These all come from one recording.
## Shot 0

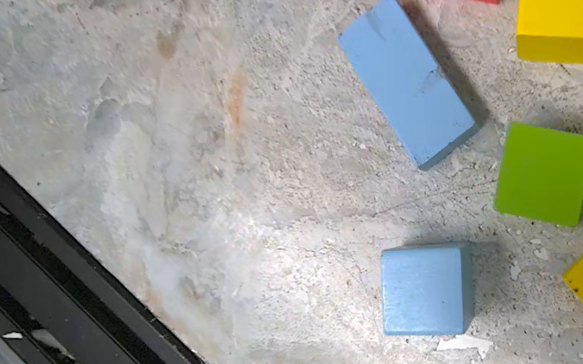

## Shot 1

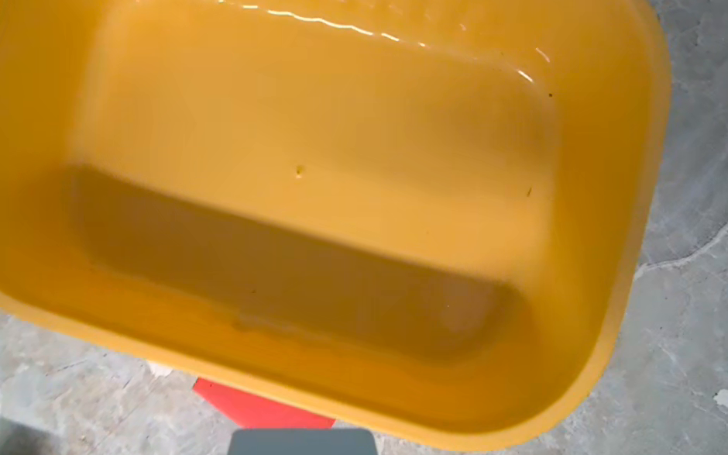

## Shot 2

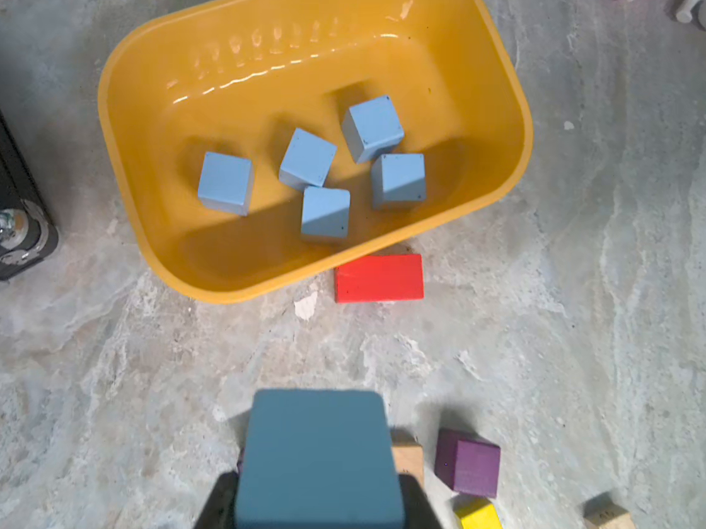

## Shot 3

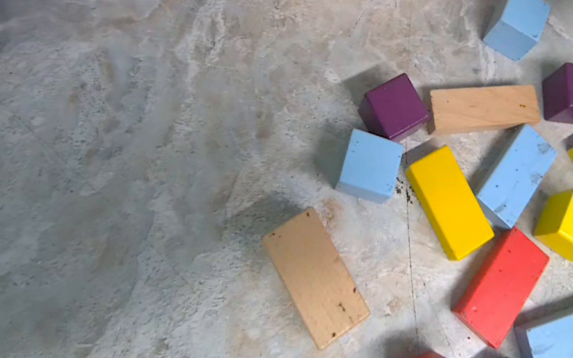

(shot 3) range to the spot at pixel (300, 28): 11 inches.
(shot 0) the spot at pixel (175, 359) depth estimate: 10 inches.
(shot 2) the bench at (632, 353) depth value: 13 inches.
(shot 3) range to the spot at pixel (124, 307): 10 inches.
